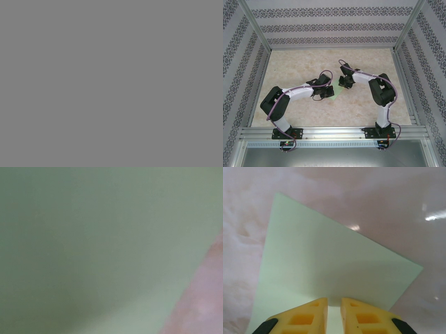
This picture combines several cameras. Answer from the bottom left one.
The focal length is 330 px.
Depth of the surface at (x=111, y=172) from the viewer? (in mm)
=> 118 mm
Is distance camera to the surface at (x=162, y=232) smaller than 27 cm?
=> yep
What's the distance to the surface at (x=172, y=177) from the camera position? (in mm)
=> 129 mm
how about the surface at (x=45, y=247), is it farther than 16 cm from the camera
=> nope
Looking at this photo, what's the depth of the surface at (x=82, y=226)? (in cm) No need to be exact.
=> 12 cm
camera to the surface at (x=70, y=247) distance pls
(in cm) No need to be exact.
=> 12 cm
